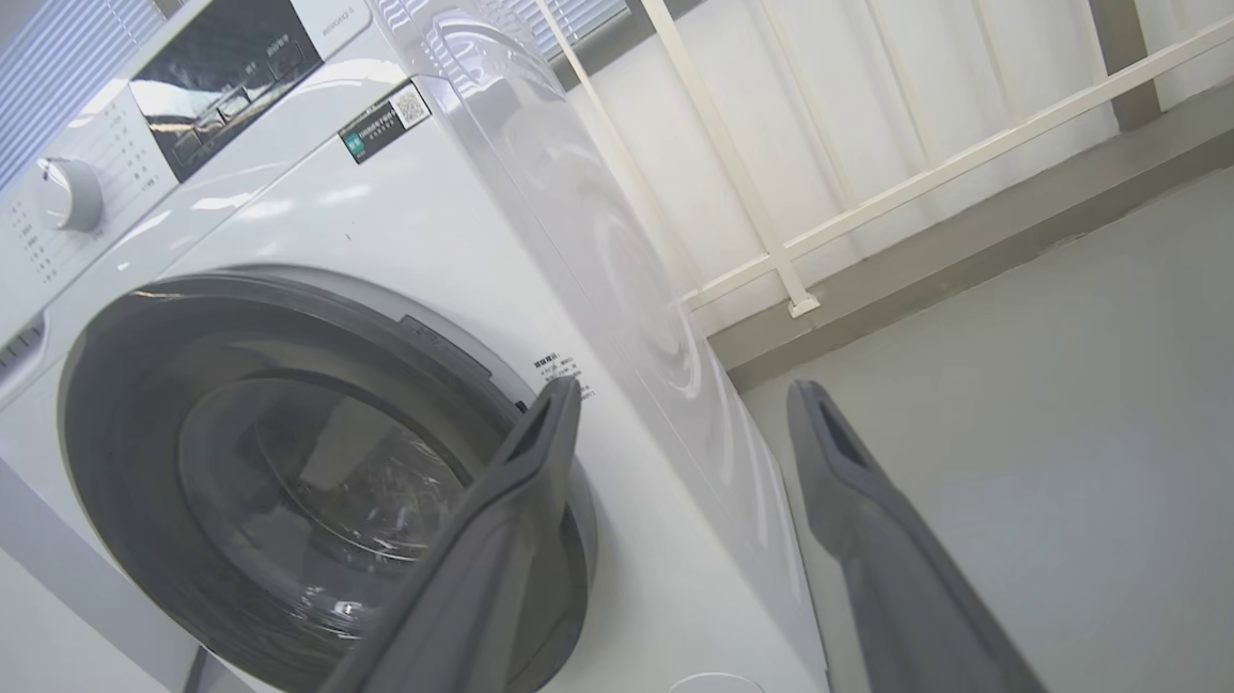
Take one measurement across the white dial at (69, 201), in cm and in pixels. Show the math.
Physical size ≈ 5.3 cm
Edge pixels: (69, 159), (69, 231)
Size in the image = 231 − 159 = 72 px
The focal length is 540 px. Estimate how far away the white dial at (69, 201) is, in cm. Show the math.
Distance = focal length × physical size ÷ size in the image = 540 × 5.3 ÷ 72 = 39.8 cm
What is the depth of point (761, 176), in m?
1.20
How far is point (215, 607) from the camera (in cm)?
49.4
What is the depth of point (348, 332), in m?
0.35
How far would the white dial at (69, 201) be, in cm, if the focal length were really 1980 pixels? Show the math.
Distance = focal length × physical size ÷ size in the image = 1980 × 5.3 ÷ 72 = 145.8 cm
